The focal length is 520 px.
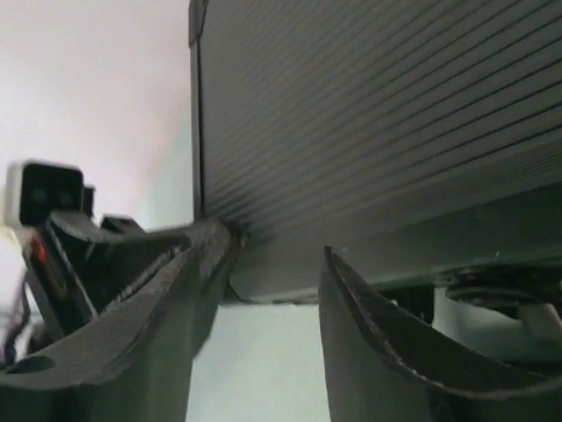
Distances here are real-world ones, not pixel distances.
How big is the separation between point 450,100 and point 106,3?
1.433 ft

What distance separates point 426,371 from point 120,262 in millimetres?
220

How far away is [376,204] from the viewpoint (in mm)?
168

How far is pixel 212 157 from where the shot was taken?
0.934 feet

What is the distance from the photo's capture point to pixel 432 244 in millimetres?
149

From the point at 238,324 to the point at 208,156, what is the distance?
215 millimetres

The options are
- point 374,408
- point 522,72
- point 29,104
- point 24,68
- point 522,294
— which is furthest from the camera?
point 29,104

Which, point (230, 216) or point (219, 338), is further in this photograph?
point (219, 338)

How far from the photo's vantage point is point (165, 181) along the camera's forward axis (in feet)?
2.179

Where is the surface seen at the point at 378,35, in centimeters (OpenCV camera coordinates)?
(3.2, -5.8, 17.3)

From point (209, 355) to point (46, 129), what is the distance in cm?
32.5

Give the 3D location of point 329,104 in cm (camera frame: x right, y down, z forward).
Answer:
(1.8, -4.0, 19.4)

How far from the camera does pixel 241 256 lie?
24.5 centimetres

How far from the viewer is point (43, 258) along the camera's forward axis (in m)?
0.281

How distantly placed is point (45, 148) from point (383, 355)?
0.627m

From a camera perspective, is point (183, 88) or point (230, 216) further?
point (183, 88)

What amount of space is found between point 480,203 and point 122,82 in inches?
20.07

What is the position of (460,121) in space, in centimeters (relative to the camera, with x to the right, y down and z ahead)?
(4.8, -2.4, 14.1)

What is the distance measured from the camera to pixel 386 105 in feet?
0.548

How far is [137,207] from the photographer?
755mm

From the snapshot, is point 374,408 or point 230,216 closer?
point 374,408

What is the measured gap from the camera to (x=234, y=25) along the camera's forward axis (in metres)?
0.272

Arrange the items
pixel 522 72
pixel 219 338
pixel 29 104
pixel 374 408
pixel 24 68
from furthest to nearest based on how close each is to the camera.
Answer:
pixel 29 104, pixel 24 68, pixel 219 338, pixel 522 72, pixel 374 408
